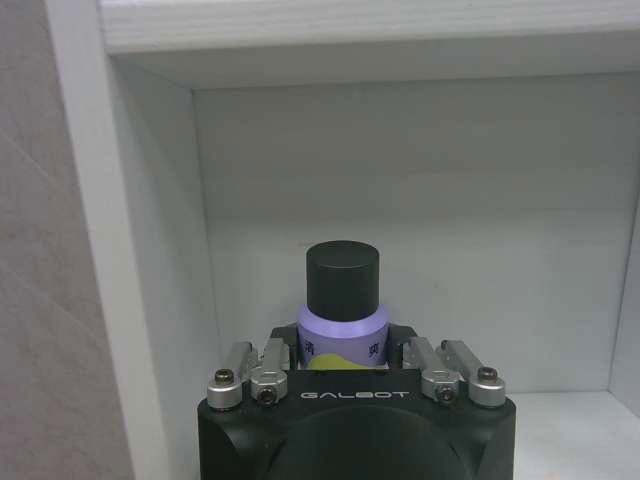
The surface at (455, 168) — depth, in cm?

around 21.5 cm

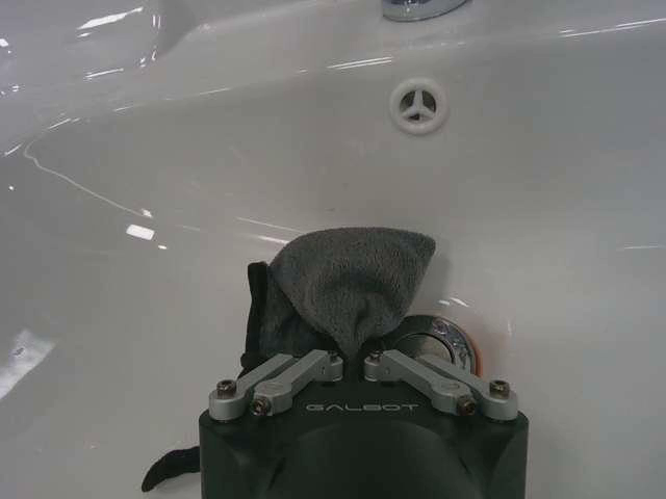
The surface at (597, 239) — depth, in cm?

around 20.2 cm

